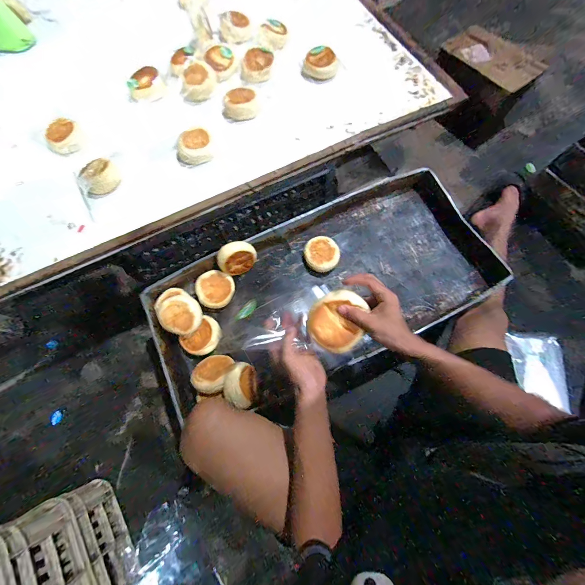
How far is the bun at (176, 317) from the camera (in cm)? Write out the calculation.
Opposite edges: (156, 314), (202, 314)
Actual size ~ 11.3 cm
Size in pixels = 202 - 156 = 46 px
Focal length ~ 270 px
Depth = focal length * actual size / size in pixels = 270 * 11.3 / 46 = 66.3 cm
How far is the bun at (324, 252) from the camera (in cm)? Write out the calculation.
Opposite edges: (322, 235), (322, 273)
Actual size ~ 10.1 cm
Size in pixels = 273 - 235 = 38 px
Depth = focal length * actual size / size in pixels = 270 * 10.1 / 38 = 71.8 cm
